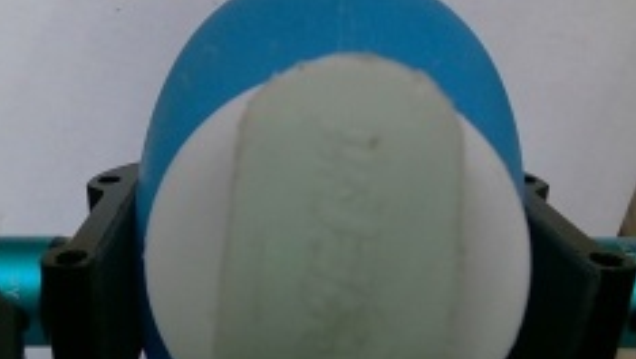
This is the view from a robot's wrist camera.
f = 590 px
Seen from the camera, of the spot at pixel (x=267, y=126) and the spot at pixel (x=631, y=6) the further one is the spot at pixel (x=631, y=6).
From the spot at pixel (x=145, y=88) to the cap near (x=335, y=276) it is 14.8 inches.
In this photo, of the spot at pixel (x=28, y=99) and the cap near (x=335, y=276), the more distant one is the spot at pixel (x=28, y=99).
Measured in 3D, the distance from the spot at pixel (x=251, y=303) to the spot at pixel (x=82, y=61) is 15.5 inches.
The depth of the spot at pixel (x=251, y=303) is 2.7 inches.
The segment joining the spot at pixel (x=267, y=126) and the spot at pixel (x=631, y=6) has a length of 17.0 inches.
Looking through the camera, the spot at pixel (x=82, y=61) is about 16.2 inches away.
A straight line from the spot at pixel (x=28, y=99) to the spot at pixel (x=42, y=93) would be 0.4 inches long.
